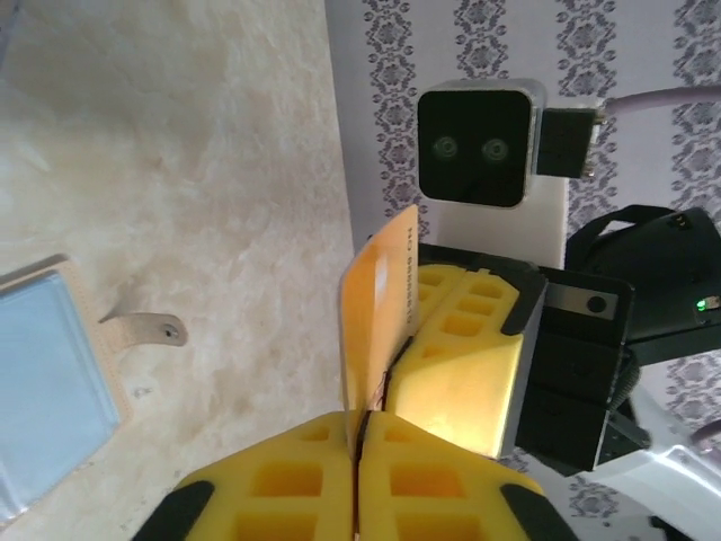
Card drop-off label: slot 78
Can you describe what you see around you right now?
My yellow gripper fingers are at the bottom of the view, and an orange card is held upright between yellow fingers. Another robot gripper with a camera mounted on it is on the right, in front of a patterned grey surface. On the left, a tan-edged item with a clear, bluish panel and a snap strap lies on a marbled cream surface.

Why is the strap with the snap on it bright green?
The strap with the snap is actually tan, not bright green.

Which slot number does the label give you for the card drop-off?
The label gives slot 78 for the card drop-off.

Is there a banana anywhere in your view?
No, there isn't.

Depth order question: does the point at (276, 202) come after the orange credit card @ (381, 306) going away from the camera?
Yep.

